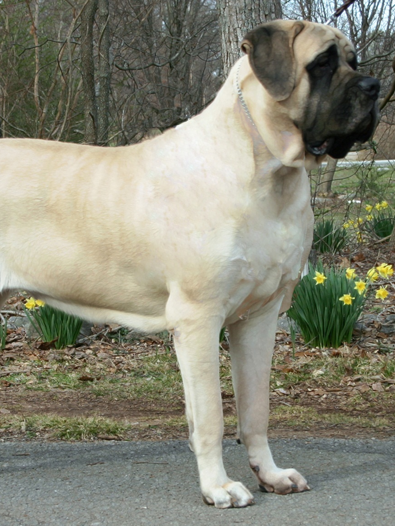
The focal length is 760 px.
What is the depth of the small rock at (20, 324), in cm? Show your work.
Endpoints: (5, 321), (31, 324)
Actual size ≈ 23.0 cm
Apparent size = √((31 − 5)² + (324 − 321)²) = 26 px
Distance = focal length × actual size / apparent size = 760 × 23.0 / 26 = 672.3 cm
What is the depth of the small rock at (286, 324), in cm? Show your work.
Endpoints: (277, 327), (298, 327)
Actual size ≈ 17.6 cm
Apparent size = 298 − 277 = 21 px
Distance = focal length × actual size / apparent size = 760 × 17.6 / 21 = 637.0 cm
